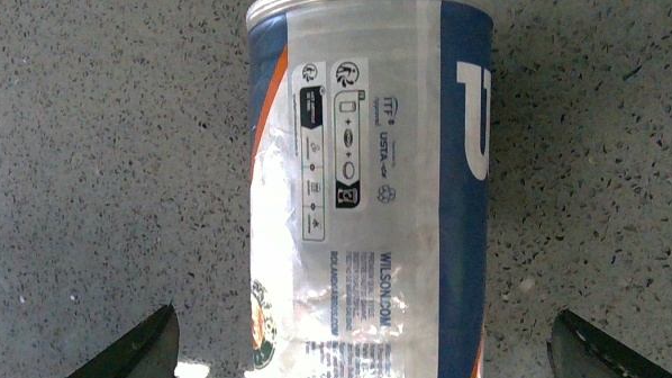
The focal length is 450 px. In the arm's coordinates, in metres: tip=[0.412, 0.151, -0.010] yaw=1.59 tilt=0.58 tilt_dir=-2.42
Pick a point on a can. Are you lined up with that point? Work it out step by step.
Can: pixel (372, 74)
Where the gripper would land: (366, 309)
Gap right in the image ≈ 0.000 m
Gap up in the image ≈ 0.056 m
Image right, in the arm's axes = (cos(yaw), sin(yaw)) = (cos(1.59), sin(1.59)) = (-0.019, 1.000)
Image up, in the arm's axes = (-sin(yaw), cos(yaw)) = (-1.000, -0.019)
Move = gap right * image right + gap up * image up = 0.000 * (-0.019, 1.000) + 0.056 * (-1.000, -0.019) = (-0.056, -0.001) m
New position = tip + move = (0.412, 0.151) + (-0.056, -0.001) = (0.356, 0.150) m
Distance to move = sqrt((-0.056)^2 + (-0.001)^2) = 0.056 m
Lined up (within 0.02 m)? 0.056 >= 0.02, so no
